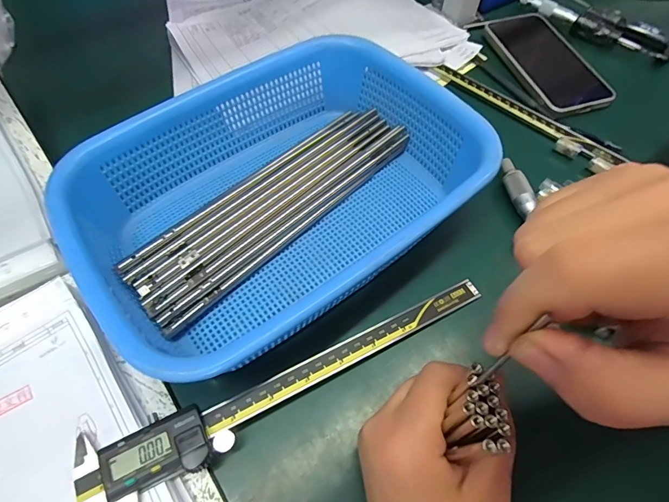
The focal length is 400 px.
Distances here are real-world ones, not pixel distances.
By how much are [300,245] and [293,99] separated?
5.90 inches

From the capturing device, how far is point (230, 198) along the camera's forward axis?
329 millimetres

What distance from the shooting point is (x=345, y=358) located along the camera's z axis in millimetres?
269

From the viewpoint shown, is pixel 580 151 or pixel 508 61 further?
pixel 508 61

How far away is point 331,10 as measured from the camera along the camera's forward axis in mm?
467

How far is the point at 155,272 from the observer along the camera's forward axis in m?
0.28

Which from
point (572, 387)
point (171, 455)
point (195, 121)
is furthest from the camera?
point (195, 121)

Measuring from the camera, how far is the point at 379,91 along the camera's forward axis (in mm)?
362

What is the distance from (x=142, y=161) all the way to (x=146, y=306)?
0.13 meters

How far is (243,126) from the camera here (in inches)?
15.08

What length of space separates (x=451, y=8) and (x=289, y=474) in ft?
1.68

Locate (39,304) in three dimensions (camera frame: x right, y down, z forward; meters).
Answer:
(-0.205, 0.037, 0.269)

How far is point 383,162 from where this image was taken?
0.35 metres

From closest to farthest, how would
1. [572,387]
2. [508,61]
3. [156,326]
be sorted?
[572,387] < [156,326] < [508,61]

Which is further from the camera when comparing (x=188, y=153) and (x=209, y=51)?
(x=209, y=51)

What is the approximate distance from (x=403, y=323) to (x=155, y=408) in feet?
0.58

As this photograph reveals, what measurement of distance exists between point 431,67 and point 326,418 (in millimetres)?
372

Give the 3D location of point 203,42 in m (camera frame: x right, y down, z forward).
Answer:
(-0.151, -0.238, 0.450)

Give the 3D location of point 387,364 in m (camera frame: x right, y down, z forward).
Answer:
(0.037, 0.080, 0.281)

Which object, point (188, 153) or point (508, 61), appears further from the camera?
point (508, 61)

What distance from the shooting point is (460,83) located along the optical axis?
42.3 cm

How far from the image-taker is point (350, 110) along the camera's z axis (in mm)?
395
